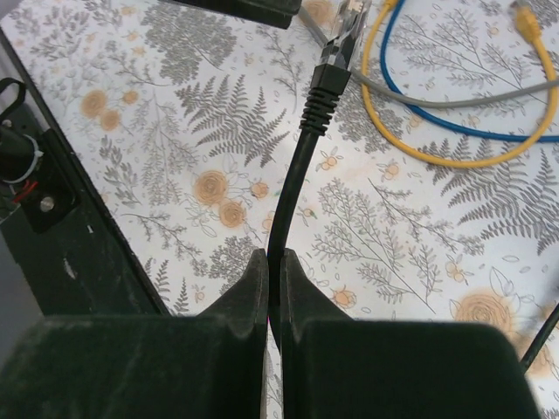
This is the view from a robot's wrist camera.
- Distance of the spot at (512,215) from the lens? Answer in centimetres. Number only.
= 30.2
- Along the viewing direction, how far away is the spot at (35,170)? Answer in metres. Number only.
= 0.431
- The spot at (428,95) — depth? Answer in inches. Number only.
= 13.5
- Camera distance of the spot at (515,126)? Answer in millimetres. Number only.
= 318
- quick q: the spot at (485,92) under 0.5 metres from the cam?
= Yep.
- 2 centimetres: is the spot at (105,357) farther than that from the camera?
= Yep.
